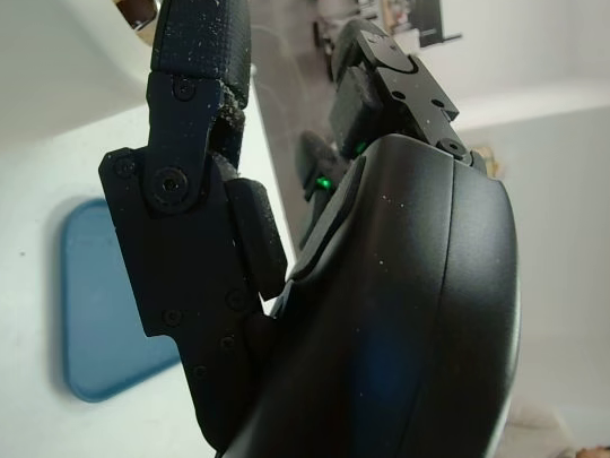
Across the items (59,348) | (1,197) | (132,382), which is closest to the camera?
(1,197)

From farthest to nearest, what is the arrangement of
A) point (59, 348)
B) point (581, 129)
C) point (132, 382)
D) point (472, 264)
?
point (581, 129) > point (132, 382) > point (59, 348) > point (472, 264)

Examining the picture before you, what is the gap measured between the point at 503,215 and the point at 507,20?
3.379m

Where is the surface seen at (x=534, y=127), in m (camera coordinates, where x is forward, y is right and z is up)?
(2.593, 1.681, 0.748)

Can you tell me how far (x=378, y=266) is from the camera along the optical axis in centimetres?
6.5

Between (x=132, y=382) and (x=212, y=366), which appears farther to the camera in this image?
(x=132, y=382)

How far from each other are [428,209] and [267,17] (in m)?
2.675

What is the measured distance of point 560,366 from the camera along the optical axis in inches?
113.34

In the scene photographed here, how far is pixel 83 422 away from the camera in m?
0.251

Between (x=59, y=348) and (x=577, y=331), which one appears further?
(x=577, y=331)

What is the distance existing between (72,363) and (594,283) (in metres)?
3.410

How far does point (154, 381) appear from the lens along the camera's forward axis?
0.317 meters

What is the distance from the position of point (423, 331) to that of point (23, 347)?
26.9 centimetres

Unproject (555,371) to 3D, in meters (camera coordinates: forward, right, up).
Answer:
(2.894, 1.991, -1.133)

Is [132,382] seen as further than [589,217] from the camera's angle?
No

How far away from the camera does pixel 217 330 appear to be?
74mm

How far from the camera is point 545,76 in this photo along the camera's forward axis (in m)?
2.656

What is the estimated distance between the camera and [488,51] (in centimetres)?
273.6

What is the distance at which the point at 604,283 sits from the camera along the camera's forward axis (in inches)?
105.78

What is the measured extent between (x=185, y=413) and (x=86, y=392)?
122 millimetres

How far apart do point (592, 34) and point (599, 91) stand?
41.5 cm

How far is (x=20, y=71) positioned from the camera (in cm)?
13.4

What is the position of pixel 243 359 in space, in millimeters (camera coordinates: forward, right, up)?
(74, -13, -28)
